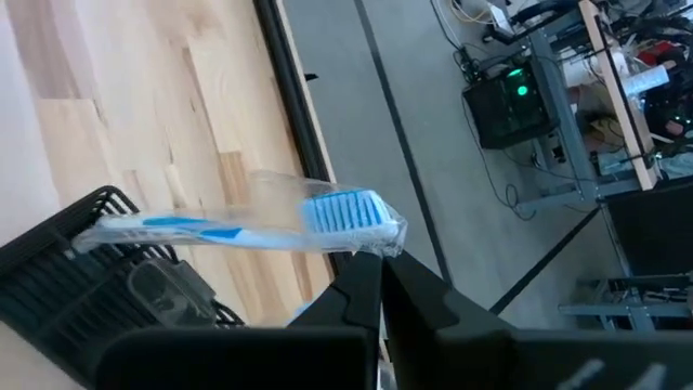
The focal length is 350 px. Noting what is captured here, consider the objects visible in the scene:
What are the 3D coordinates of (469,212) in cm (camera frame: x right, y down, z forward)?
(81.5, 11.3, 232.8)

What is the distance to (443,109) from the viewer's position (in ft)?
7.970

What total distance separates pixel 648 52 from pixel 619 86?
80.4 cm

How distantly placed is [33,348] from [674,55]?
3688 mm

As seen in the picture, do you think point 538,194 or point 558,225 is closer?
point 538,194

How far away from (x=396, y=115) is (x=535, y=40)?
135.8 centimetres

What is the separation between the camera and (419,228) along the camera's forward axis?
1936mm

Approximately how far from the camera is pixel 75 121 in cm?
27.6

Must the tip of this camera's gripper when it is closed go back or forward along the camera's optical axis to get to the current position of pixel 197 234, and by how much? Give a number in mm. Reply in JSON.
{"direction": "forward", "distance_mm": 38}

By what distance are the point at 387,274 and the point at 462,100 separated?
111.19 inches

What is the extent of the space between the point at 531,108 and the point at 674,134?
1013 mm

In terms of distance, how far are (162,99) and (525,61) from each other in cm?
275.6

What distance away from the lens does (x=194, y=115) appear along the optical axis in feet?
1.121

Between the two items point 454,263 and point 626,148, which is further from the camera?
point 626,148

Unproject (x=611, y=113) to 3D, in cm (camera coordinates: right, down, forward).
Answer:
(195.3, -60.9, 256.7)

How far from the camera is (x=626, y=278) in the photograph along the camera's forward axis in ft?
10.202

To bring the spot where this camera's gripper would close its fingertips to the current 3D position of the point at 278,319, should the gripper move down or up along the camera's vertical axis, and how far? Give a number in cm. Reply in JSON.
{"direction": "down", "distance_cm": 10.4}

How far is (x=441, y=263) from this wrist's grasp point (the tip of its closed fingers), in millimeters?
1977

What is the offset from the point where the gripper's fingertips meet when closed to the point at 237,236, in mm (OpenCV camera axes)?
(-52, -3, 24)

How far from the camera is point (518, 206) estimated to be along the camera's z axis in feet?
9.244

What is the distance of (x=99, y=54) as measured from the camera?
298 millimetres

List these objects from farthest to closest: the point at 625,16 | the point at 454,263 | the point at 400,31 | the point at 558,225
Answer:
the point at 558,225 > the point at 625,16 > the point at 400,31 > the point at 454,263

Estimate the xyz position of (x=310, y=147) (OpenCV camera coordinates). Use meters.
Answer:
(-0.042, -0.055, 0.407)

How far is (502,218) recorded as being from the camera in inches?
103.33

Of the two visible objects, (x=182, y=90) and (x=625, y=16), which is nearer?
(x=182, y=90)

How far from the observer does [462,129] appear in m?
2.558

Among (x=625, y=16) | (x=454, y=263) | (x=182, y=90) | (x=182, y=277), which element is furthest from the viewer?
(x=625, y=16)
